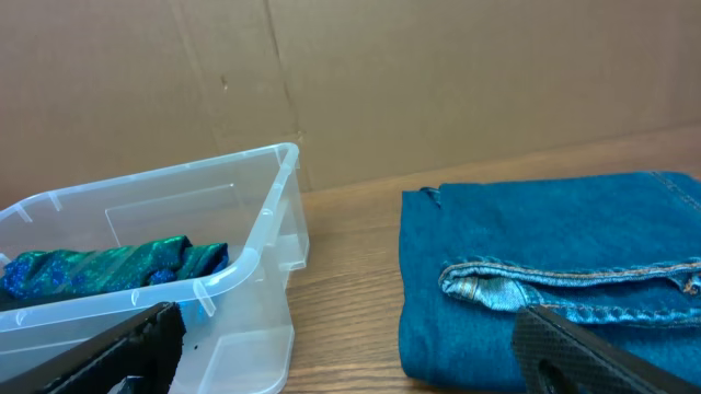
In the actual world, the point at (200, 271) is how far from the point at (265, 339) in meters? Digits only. 0.153
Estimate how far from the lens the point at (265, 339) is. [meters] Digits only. 0.298
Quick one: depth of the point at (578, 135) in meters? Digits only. 0.588
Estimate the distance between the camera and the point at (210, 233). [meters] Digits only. 0.503
